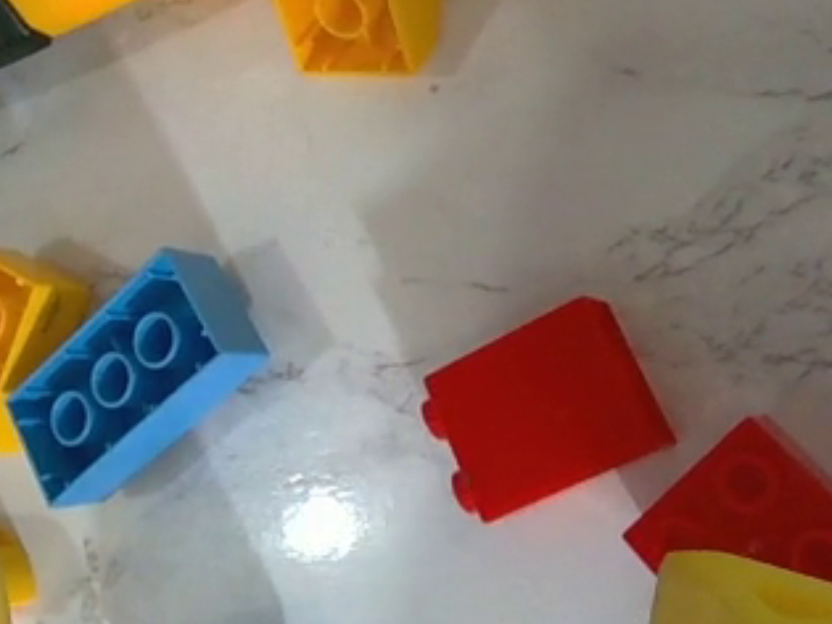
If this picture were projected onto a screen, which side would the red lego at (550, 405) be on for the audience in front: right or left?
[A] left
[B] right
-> B
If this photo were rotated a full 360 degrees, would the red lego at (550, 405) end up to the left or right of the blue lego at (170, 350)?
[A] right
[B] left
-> A
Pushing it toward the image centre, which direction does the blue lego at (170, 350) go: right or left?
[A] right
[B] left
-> A
